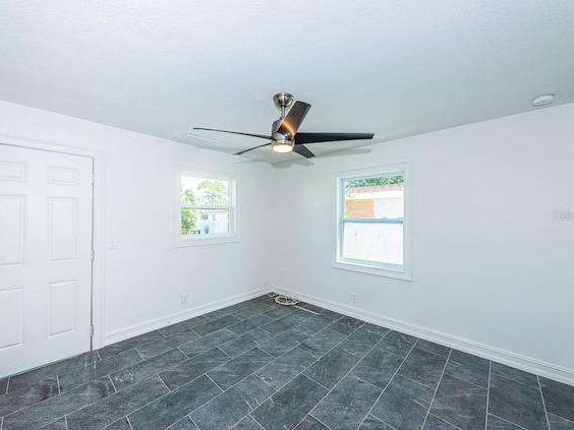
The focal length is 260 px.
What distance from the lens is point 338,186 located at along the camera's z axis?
4.11m

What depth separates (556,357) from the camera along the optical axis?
253 cm

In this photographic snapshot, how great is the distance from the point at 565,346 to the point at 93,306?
4692 millimetres

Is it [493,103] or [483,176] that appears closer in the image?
[493,103]

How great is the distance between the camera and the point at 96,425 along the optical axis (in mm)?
1781

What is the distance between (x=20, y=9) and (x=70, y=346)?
294 centimetres

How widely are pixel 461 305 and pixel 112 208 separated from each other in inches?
163

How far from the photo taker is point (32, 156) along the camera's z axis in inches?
94.3

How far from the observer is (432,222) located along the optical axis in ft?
10.7

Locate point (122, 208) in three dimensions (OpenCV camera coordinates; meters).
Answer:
(-1.98, -0.07, 3.03)

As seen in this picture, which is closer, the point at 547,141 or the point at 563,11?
the point at 563,11

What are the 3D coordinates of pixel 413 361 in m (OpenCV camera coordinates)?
(1.30, 1.51, 2.76)

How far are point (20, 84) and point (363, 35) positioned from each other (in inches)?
102

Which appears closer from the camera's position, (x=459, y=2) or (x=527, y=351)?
(x=459, y=2)

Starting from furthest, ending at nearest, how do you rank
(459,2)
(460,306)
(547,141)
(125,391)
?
(460,306) → (547,141) → (125,391) → (459,2)

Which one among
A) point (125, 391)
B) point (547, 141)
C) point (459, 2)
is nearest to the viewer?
point (459, 2)

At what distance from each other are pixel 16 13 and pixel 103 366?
2.83 meters

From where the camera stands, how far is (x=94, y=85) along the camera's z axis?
2000 mm

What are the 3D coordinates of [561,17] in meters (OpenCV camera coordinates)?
(1.39, -1.01, 1.40)

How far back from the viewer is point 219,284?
4.10 metres

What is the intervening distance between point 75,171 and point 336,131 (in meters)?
2.90

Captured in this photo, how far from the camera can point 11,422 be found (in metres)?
1.77

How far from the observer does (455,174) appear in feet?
10.1
